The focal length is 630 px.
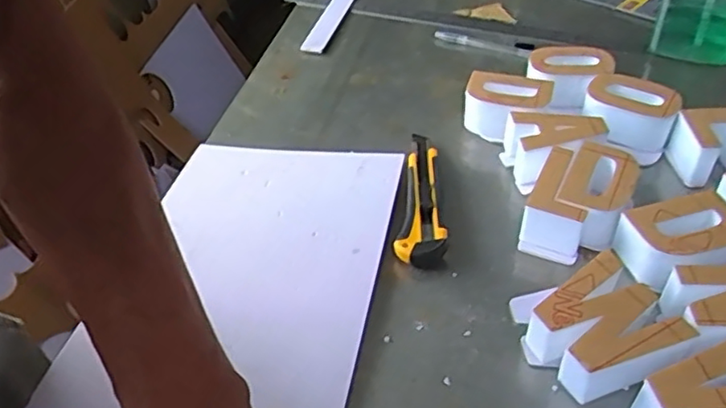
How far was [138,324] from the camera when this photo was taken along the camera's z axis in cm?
28.1

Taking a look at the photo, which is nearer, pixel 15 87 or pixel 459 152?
pixel 15 87

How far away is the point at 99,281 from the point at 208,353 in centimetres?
6.1

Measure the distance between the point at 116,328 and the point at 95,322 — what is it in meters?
0.014

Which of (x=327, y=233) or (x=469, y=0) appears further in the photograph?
(x=469, y=0)

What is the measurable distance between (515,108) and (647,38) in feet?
0.908

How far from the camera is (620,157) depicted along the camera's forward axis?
1.771 ft

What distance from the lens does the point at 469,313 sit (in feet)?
1.587

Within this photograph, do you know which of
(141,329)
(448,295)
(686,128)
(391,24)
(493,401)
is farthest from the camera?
(391,24)

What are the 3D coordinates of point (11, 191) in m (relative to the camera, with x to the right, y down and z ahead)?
(-0.161, -0.006, 0.289)

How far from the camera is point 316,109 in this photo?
691mm

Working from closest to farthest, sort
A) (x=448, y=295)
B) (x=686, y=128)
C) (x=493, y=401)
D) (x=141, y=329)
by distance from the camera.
(x=141, y=329)
(x=493, y=401)
(x=448, y=295)
(x=686, y=128)

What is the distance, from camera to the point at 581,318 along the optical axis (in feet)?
1.385

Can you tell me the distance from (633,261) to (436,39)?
1.304 ft

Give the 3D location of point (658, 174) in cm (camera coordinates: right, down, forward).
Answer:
(29.2, -2.9, 61.5)

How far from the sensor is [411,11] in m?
0.832

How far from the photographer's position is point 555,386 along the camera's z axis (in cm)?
43.7

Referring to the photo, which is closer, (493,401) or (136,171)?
(136,171)

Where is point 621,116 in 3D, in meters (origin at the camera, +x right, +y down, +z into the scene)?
(0.249, -0.085, 0.601)

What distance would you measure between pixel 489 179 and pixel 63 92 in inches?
16.23

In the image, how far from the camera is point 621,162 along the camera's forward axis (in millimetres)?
538

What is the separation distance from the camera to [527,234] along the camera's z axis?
51.9 centimetres

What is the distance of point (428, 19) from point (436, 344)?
486 millimetres
